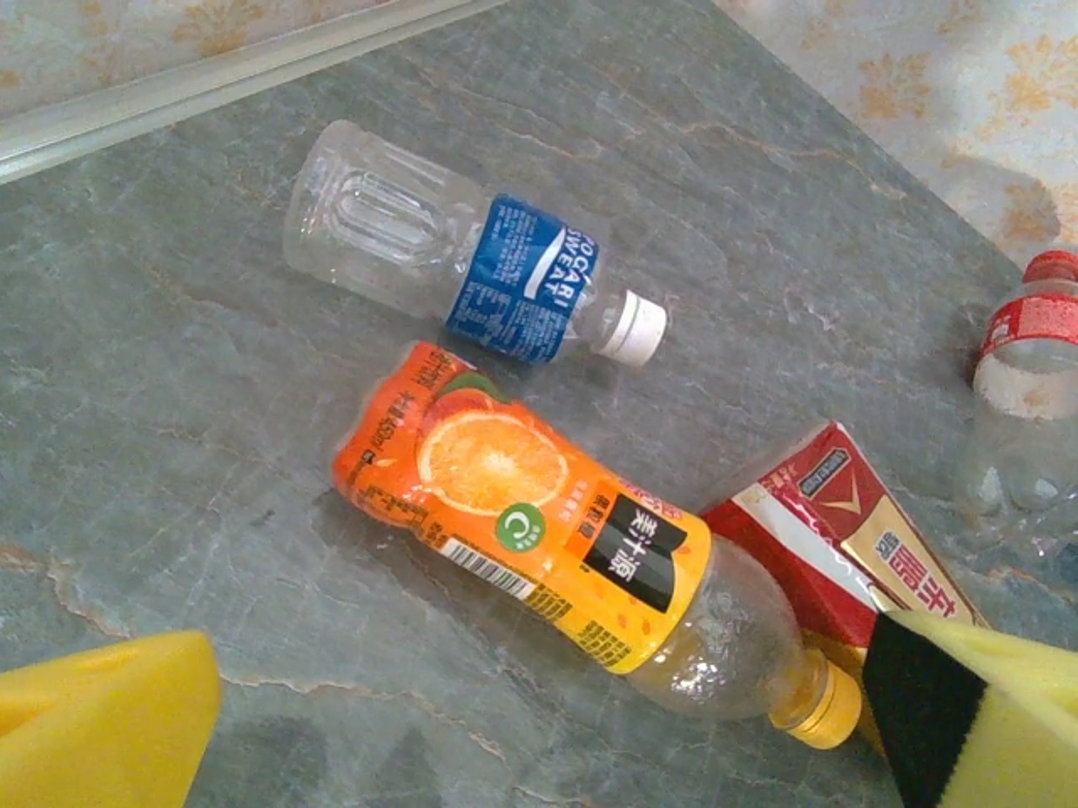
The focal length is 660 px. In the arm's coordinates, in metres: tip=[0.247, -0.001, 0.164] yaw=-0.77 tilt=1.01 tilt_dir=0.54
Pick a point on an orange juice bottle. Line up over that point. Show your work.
Orange juice bottle: pixel (447, 462)
Where the gripper would land: (370, 721)
Offset right in the image: about 0.008 m
Offset up in the image: about 0.072 m
Image right, in the arm's axes = (cos(yaw), sin(yaw)) = (cos(-0.77), sin(-0.77)) = (0.718, -0.696)
Image up, in the arm's axes = (-sin(yaw), cos(yaw)) = (0.696, 0.718)
Move = offset right * image right + offset up * image up = 0.008 * (0.718, -0.696) + 0.072 * (0.696, 0.718) = (0.056, 0.046) m
Goal = tip + move = (0.247, -0.001) + (0.056, 0.046) = (0.303, 0.045) m
Length of the move = sqrt(0.056^2 + 0.046^2) = 0.072 m
Lined up to begin with (within 0.02 m)? 0.072 >= 0.02, so no
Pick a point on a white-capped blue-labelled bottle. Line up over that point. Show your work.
White-capped blue-labelled bottle: pixel (383, 223)
Where the gripper would land: (370, 721)
Offset right in the image: about -0.021 m
Offset up in the image: about 0.169 m
Image right, in the arm's axes = (cos(yaw), sin(yaw)) = (cos(-0.77), sin(-0.77)) = (0.718, -0.696)
Image up, in the arm's axes = (-sin(yaw), cos(yaw)) = (0.696, 0.718)
Move = offset right * image right + offset up * image up = -0.021 * (0.718, -0.696) + 0.169 * (0.696, 0.718) = (0.103, 0.136) m
Goal = tip + move = (0.247, -0.001) + (0.103, 0.136) = (0.350, 0.135) m
Length of the move = sqrt(0.103^2 + 0.136^2) = 0.171 m
Lined up to begin with (within 0.02 m)? 0.171 >= 0.02, so no
